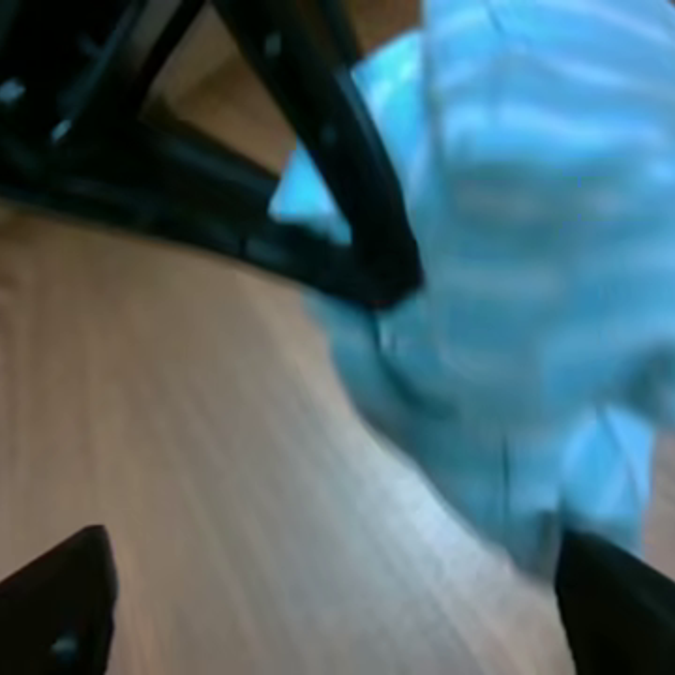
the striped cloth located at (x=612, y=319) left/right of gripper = Right.
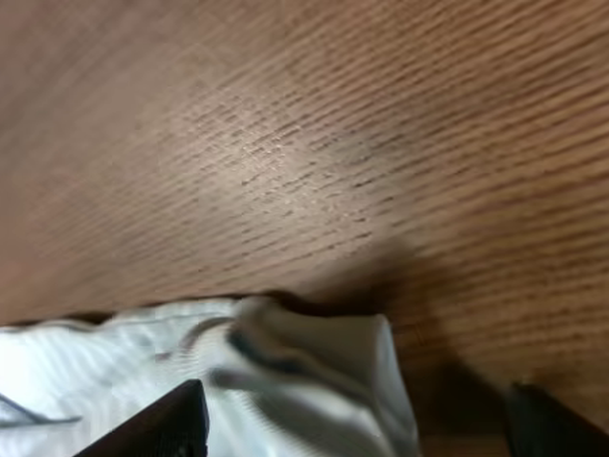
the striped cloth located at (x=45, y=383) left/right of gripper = Left.
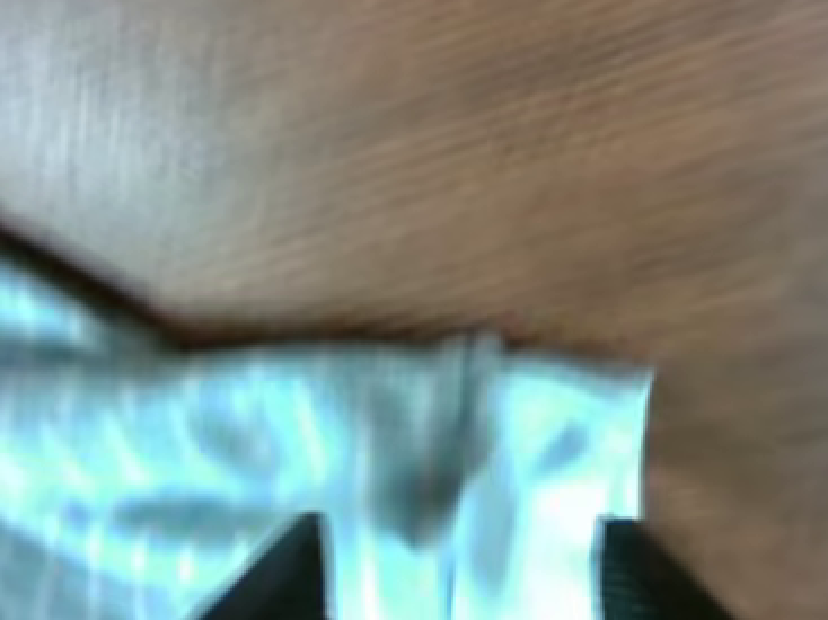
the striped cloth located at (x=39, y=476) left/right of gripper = Left.
